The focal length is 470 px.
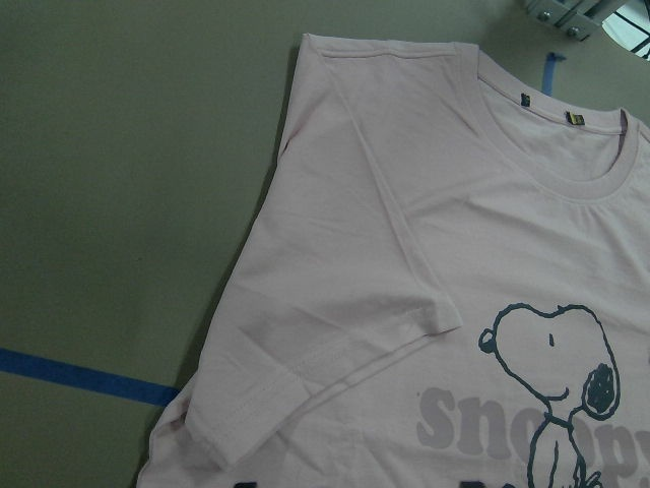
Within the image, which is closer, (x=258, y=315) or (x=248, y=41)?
(x=258, y=315)

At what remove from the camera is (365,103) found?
0.338 m

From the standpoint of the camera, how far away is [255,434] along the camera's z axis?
0.793 ft

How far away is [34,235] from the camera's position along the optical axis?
0.803 feet

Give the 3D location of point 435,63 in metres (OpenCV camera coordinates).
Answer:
(0.086, -0.144, 0.371)

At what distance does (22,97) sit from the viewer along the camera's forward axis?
0.261 m

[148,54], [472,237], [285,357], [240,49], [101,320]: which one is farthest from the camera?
[472,237]

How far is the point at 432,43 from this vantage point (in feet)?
1.232

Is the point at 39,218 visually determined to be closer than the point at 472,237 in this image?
Yes

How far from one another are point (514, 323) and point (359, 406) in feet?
0.428

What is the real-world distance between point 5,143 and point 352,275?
207 millimetres

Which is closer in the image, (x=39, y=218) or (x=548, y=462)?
(x=39, y=218)

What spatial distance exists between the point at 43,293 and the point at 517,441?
0.965 feet

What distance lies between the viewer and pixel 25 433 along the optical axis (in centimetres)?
22.1

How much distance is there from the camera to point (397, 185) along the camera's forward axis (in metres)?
0.328

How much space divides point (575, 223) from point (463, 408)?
181mm

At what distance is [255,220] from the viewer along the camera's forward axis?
288 millimetres

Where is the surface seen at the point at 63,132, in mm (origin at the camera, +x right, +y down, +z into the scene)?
(-146, -64, 263)

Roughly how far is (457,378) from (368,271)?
9.0 centimetres

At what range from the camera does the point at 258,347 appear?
26.3 cm

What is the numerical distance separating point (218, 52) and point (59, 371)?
0.699 feet

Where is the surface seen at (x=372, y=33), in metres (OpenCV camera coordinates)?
(0.035, -0.162, 0.358)

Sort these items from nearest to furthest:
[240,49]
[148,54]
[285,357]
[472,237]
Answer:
[285,357], [148,54], [240,49], [472,237]
